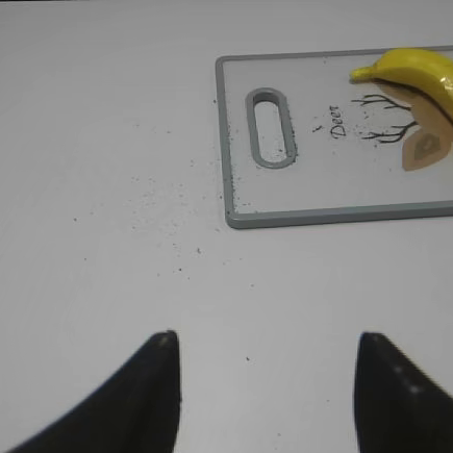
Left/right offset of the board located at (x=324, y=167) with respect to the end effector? Roughly 5.3 cm to the right for the board located at (x=324, y=167).
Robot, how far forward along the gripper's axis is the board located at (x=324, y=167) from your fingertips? Roughly 34.2 cm.
